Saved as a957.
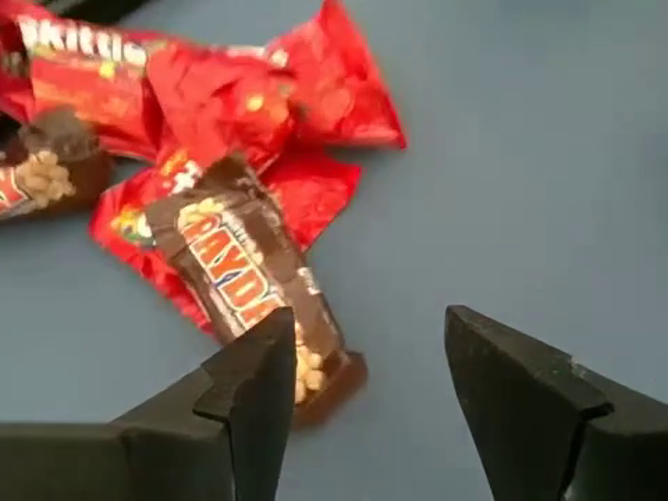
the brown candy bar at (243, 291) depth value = 14 cm
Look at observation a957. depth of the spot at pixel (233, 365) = 7 cm
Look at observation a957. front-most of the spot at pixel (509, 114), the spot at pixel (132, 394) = The spot at pixel (132, 394)
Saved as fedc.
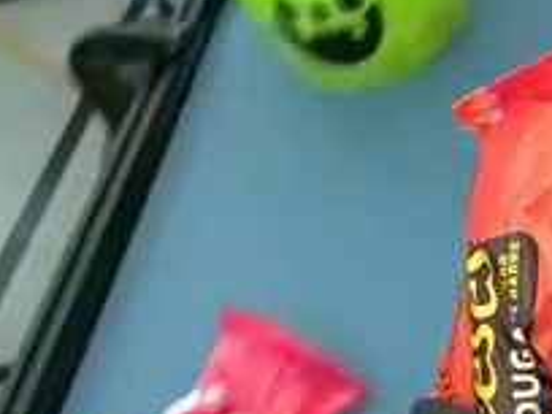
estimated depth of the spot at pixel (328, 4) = 44 cm
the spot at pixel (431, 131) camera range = 43 cm
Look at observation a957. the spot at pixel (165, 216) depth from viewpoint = 16 cm
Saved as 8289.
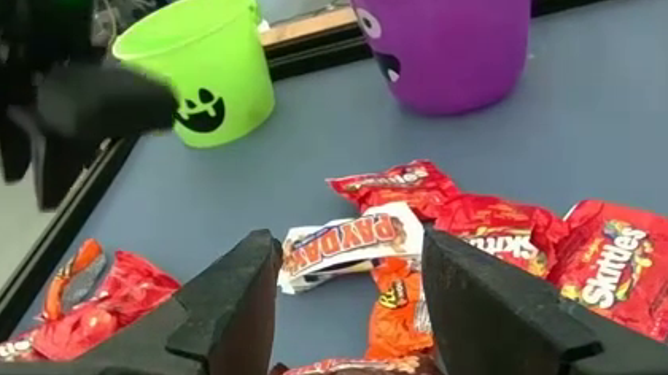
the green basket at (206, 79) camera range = 46 cm
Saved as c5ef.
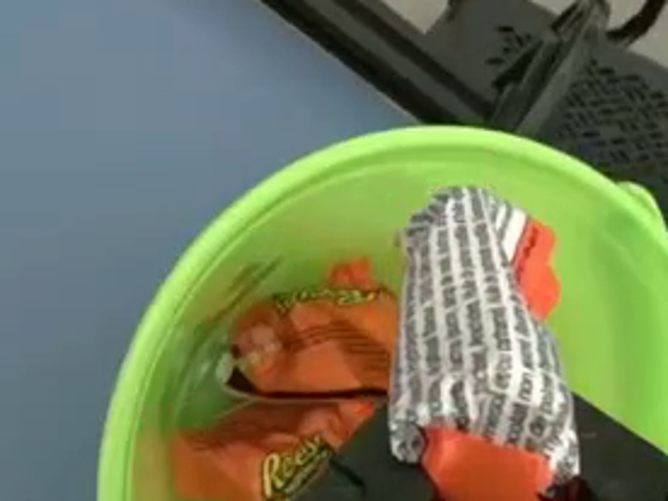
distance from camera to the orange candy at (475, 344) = 8 cm
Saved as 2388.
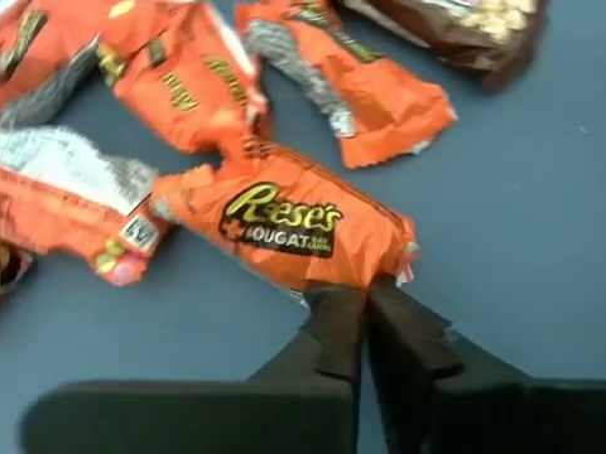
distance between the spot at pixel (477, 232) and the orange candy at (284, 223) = 5 cm
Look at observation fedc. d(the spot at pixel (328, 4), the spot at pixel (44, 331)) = 20 cm
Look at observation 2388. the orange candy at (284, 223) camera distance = 10 cm
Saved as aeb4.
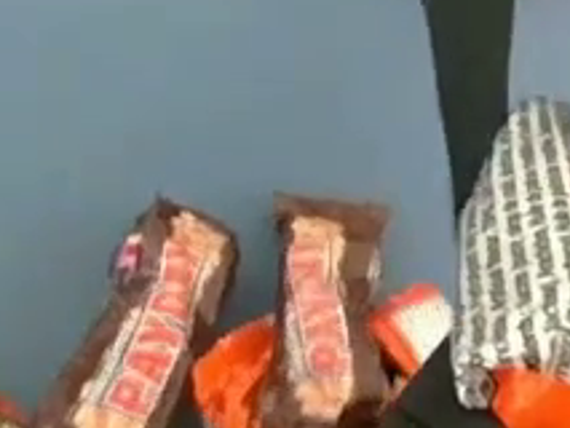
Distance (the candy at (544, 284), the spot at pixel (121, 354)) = 18 cm
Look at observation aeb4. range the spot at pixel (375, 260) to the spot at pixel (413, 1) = 14 cm
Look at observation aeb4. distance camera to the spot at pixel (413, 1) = 38 cm
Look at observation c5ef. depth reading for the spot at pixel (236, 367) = 22 cm
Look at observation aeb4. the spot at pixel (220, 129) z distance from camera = 33 cm
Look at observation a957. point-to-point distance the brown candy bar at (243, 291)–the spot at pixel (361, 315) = 4 cm
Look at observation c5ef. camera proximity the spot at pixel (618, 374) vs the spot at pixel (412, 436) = The spot at pixel (412, 436)
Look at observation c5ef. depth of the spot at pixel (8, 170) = 25 cm
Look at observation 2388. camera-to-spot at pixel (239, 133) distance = 11 cm
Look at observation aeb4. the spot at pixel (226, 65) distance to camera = 34 cm
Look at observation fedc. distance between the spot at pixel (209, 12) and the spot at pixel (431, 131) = 21 cm
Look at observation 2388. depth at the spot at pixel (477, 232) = 11 cm
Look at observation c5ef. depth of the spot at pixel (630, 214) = 18 cm
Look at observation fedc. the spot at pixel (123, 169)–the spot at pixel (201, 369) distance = 14 cm
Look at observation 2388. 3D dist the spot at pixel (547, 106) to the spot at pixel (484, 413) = 11 cm
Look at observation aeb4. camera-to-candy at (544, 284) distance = 8 cm
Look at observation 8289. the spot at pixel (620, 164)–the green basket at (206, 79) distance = 33 cm
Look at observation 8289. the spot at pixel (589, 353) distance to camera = 6 cm
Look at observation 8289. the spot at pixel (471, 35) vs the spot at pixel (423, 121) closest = The spot at pixel (471, 35)
